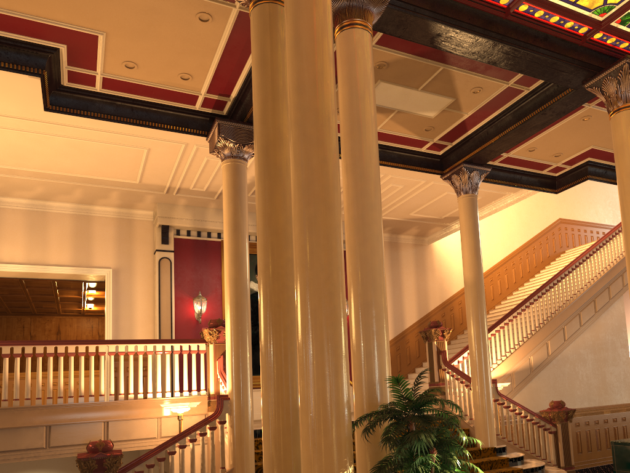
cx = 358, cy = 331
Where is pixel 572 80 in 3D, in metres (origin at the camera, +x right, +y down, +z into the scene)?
(2.79, -3.31, 7.06)

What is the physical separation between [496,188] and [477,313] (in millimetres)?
3969

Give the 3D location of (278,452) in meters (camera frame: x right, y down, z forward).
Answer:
(-0.59, 0.93, 4.12)

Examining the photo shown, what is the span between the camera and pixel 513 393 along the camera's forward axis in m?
11.3

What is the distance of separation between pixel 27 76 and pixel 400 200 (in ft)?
24.6

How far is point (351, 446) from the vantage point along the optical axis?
353 centimetres

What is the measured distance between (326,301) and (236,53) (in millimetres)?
4604

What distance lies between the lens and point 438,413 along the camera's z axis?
165 inches

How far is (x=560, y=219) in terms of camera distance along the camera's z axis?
1814cm

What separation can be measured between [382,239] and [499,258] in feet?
41.5

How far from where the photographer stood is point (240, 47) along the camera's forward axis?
21.1 feet

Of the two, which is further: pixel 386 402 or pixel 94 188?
pixel 94 188

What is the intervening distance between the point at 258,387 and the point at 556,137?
7.97 m

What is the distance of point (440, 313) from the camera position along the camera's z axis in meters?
15.3

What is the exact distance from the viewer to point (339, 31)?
196 inches

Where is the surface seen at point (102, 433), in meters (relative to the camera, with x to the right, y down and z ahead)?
(-3.61, 1.45, 7.63)

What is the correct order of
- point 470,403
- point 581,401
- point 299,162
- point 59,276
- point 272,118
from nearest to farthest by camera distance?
point 299,162 → point 272,118 → point 470,403 → point 59,276 → point 581,401

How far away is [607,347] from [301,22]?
1140cm

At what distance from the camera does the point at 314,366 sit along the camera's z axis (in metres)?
3.47

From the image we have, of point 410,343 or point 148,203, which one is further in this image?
point 410,343

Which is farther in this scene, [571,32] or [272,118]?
[571,32]

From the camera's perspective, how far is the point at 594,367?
12.5 m

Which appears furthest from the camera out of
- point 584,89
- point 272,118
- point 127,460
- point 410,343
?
point 127,460
